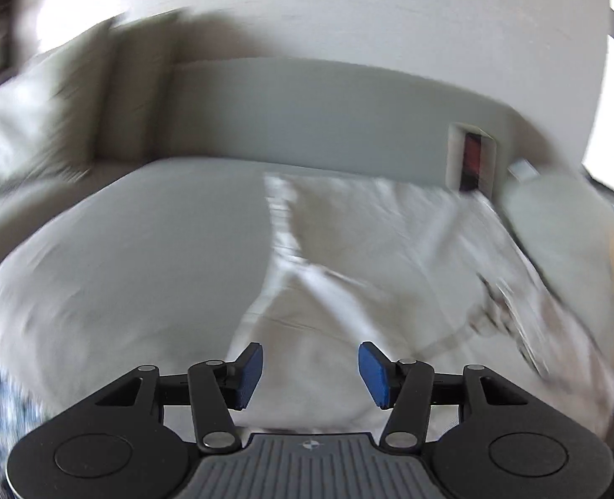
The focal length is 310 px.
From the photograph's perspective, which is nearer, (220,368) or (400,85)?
(220,368)

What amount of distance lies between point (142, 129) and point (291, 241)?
0.59 meters

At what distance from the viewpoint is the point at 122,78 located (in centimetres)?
59.8

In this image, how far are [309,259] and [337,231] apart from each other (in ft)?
0.26

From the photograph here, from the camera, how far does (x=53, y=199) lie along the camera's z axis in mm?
464

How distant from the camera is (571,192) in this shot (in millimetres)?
449

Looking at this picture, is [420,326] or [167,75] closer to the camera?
[420,326]

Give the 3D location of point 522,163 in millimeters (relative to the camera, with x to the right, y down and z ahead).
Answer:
(504, -212, 578)

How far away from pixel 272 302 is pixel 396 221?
0.793 ft

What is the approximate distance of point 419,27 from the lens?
595 millimetres

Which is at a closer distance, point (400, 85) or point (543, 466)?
point (543, 466)

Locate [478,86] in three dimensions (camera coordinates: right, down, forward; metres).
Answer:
(0.439, -0.433, 0.635)

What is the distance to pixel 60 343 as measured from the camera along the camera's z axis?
0.639 ft

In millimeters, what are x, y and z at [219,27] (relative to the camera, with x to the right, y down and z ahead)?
(-249, -637, 691)

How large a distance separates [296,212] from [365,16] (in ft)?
1.97

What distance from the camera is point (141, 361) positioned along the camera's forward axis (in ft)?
0.63

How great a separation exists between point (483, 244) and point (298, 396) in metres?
0.35

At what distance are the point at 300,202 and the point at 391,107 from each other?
345 millimetres

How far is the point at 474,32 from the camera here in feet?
1.83

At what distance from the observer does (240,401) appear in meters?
0.09

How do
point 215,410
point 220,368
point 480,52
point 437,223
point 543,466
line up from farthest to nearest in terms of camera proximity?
point 480,52, point 437,223, point 220,368, point 215,410, point 543,466

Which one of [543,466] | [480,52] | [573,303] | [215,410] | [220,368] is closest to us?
[543,466]

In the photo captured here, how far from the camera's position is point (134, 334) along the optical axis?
213 millimetres
